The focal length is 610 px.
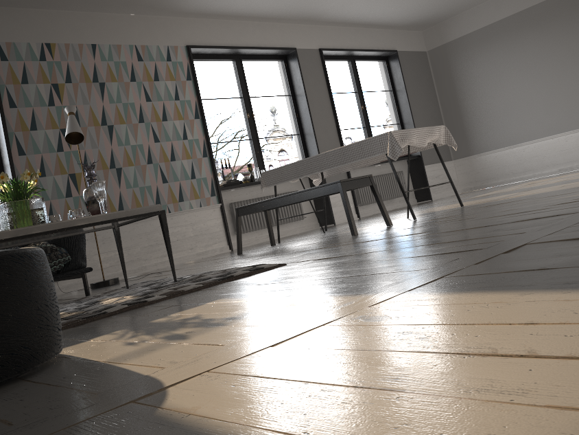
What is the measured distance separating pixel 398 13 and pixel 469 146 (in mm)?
2654

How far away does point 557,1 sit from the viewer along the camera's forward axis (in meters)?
8.78

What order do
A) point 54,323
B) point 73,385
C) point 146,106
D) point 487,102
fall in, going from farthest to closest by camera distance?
1. point 487,102
2. point 146,106
3. point 54,323
4. point 73,385

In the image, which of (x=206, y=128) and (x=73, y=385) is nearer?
(x=73, y=385)

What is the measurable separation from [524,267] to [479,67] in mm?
9179

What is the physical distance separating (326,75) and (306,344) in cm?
807

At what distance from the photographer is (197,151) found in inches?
293

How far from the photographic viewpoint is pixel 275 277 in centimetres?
286

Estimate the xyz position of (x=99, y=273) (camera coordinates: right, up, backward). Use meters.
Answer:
(-1.99, -0.57, -6.49)

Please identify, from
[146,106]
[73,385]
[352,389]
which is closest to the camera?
[352,389]

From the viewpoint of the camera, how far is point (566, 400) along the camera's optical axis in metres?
0.68

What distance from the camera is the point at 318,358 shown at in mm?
1124

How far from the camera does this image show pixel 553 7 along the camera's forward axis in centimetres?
883

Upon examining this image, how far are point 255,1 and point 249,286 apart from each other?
5677 mm

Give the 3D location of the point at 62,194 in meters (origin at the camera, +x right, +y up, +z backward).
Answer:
(-2.35, 0.25, -6.36)

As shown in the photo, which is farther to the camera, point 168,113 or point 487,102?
point 487,102

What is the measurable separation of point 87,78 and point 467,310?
6.27 meters

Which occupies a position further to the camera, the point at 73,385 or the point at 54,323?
the point at 54,323

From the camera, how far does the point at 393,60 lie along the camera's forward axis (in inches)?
400

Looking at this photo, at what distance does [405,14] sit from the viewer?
9438mm

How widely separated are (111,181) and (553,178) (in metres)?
5.51

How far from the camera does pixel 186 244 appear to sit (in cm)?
717

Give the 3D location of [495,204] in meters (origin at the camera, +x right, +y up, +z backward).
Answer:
(1.63, 0.10, -4.75)
